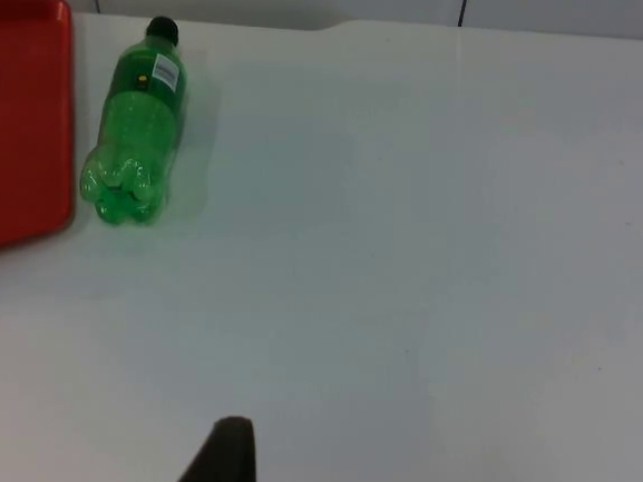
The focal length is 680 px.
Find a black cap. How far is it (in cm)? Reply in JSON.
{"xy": [161, 27], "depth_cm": 63.1}
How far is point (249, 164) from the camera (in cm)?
56.8
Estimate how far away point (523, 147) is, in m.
0.578
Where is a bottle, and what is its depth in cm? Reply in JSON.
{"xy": [124, 175], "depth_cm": 49.1}
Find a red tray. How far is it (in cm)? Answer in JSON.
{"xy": [0, 47], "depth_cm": 68.0}
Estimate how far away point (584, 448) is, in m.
0.405
